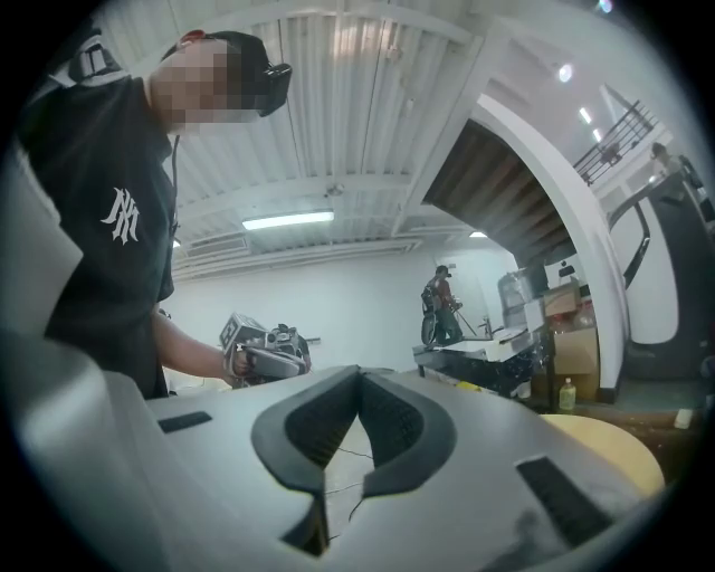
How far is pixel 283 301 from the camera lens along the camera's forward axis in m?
2.915

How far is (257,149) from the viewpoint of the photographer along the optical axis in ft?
4.187

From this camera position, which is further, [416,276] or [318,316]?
[416,276]

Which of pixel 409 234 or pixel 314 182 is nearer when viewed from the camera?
pixel 314 182

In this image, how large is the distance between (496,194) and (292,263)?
339.5 cm

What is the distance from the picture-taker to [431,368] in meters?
1.166

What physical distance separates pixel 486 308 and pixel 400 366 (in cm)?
230.7

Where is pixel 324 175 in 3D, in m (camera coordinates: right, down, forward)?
(-0.382, -1.270, 1.792)

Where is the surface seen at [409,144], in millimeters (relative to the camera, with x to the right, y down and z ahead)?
(578, -1523, 1510)

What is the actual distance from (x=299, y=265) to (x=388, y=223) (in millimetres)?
1807

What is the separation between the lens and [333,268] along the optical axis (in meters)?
3.177

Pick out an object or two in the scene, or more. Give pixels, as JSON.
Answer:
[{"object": "table", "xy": [609, 441]}]

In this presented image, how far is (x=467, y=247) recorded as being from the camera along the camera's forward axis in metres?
3.594

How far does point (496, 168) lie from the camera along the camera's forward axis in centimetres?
136.8

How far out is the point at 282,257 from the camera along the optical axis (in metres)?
2.783

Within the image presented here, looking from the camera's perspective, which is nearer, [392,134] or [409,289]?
[392,134]

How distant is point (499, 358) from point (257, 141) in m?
2.406

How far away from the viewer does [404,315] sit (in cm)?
302.0
